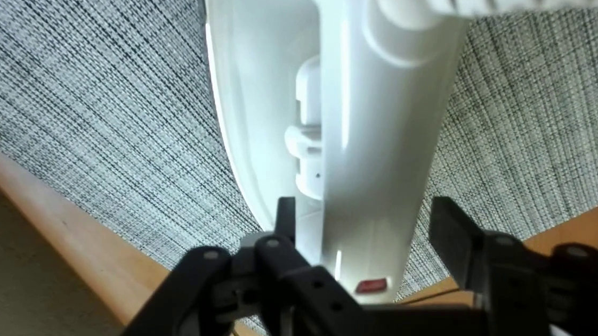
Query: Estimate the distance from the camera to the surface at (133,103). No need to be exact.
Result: 221 millimetres
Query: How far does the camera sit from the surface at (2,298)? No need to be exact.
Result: 290 millimetres
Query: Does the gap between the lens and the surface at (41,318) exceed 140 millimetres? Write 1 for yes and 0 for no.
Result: 1
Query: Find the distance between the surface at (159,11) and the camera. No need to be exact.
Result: 196 millimetres
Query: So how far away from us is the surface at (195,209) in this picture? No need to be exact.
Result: 270 millimetres
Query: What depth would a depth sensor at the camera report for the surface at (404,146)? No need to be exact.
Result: 120 millimetres
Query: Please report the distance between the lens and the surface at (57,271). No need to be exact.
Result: 289 millimetres
